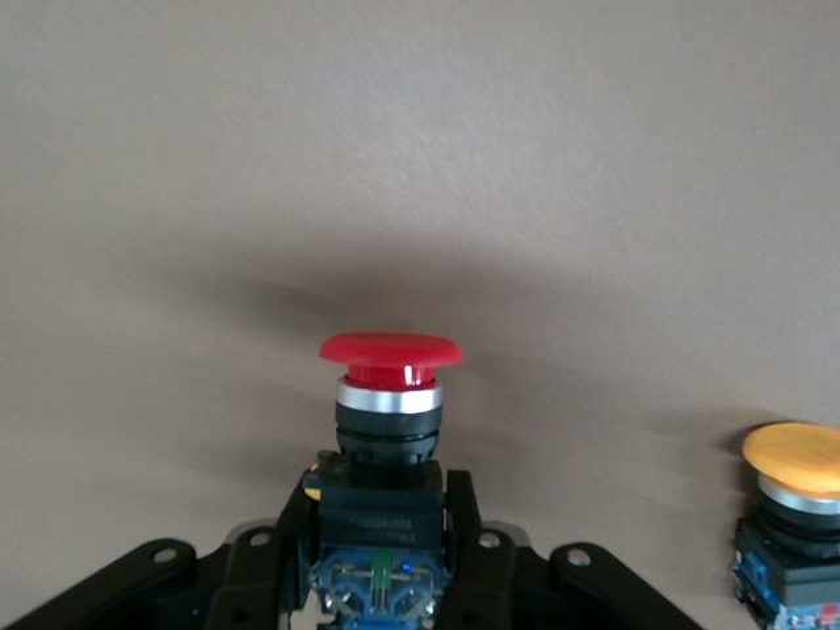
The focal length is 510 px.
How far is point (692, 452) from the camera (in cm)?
19.5
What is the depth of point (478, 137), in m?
0.173
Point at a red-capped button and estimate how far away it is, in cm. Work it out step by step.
Position in the image: (389, 361)
Opposite edges: (335, 361), (458, 361)
Apparent size = 458 - 335 = 123 px
Physical size ≈ 3.5 cm
Distance = focal length * physical size / apparent size = 510 * 3.5 / 123 = 14.5 cm
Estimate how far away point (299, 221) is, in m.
0.180
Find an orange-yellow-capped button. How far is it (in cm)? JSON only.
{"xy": [797, 453], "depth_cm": 17.6}
